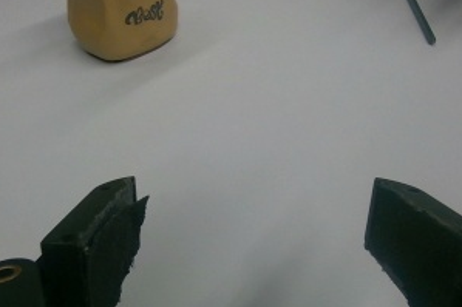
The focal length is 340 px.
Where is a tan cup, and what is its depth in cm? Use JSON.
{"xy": [122, 22], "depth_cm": 23.3}
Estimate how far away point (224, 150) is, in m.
0.207
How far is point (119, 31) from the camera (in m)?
0.236
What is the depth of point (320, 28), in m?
0.309
